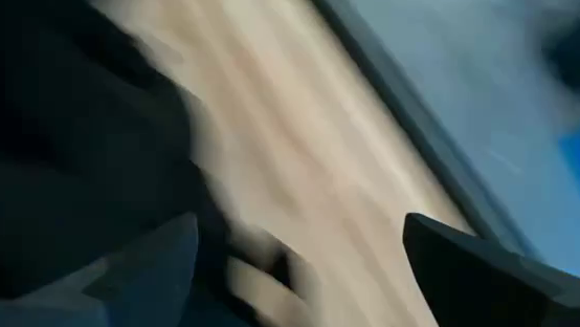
deeper of the surface at (220, 149) and the surface at (177, 238): The surface at (220, 149).
the surface at (436, 203) depth: 41.4 cm.
deeper object, the surface at (348, 277) vs the surface at (436, 231): The surface at (348, 277).
foreground pick, the surface at (422, 235) vs the surface at (230, 237): The surface at (422, 235).
the surface at (348, 277) to the surface at (422, 235) dist: 25.0 cm.
